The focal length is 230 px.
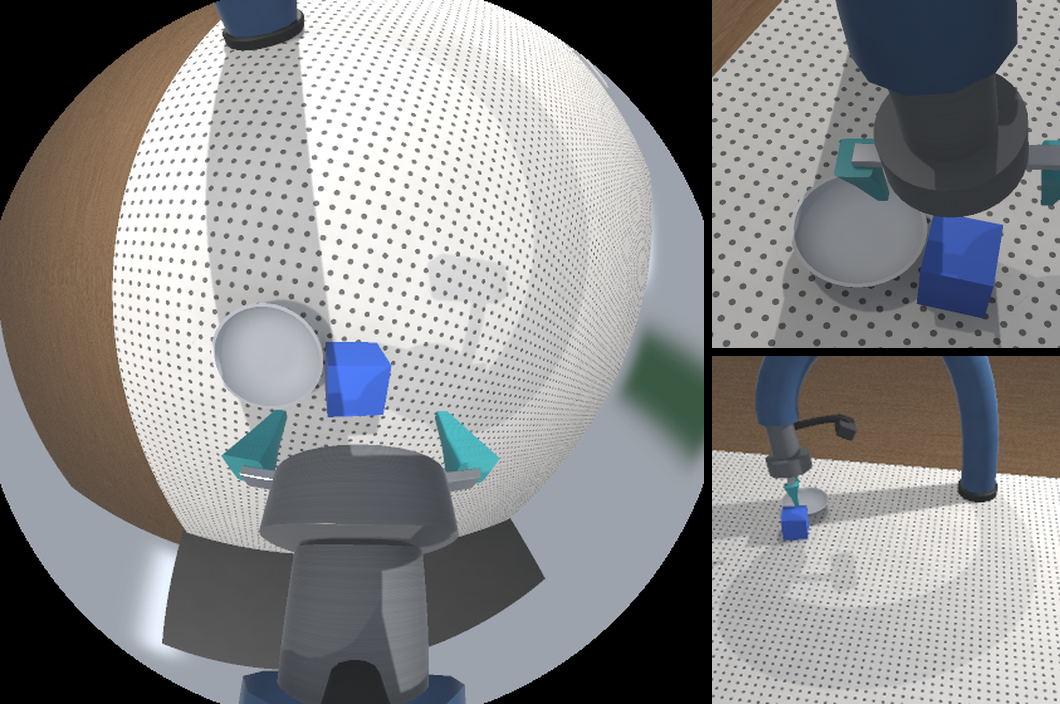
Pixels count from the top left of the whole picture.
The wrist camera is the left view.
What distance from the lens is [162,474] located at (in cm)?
27.4

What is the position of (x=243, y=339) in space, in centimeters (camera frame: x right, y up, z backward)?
(-10.2, 1.2, -20.3)

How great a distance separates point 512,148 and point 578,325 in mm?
307

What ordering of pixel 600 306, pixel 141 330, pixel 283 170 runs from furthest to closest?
1. pixel 600 306
2. pixel 141 330
3. pixel 283 170

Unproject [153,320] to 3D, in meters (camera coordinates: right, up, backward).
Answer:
(-0.210, 0.032, -0.182)

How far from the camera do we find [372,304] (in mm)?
213

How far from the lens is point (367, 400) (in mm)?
194

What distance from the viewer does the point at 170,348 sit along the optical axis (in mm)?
198

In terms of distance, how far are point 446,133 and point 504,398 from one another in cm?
35.1

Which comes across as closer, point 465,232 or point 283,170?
point 283,170

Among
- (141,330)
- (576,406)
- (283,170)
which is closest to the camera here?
(283,170)

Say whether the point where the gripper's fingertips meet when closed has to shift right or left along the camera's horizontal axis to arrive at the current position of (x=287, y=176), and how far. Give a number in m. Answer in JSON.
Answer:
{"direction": "left", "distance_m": 0.061}

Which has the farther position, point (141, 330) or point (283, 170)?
point (141, 330)

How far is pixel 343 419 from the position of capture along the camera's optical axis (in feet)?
0.863

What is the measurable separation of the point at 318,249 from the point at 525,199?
0.251 metres

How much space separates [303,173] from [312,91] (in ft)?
0.319

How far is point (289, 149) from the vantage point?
0.471 ft

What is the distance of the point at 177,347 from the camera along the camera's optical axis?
0.199m

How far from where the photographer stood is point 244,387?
213mm

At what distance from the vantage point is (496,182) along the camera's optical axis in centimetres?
17.1

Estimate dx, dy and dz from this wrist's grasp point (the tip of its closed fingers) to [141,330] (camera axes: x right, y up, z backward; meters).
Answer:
(-0.237, 0.066, -0.036)

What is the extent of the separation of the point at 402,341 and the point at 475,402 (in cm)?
15.5

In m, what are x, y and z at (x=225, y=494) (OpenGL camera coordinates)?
(-0.214, -0.242, -0.304)

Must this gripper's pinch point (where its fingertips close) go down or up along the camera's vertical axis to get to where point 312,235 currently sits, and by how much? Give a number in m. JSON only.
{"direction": "up", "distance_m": 0.140}

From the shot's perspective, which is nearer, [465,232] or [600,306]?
[465,232]

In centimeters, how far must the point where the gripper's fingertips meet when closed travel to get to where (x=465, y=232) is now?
19.9

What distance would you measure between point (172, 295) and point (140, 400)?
0.536 feet
